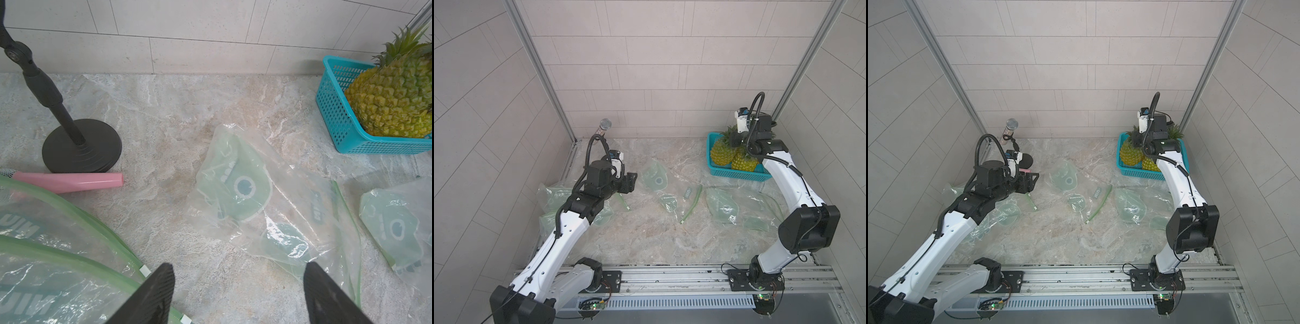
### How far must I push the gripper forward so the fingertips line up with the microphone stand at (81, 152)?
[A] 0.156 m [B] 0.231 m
[B] 0.231 m

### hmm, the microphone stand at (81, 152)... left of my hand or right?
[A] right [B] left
[B] left

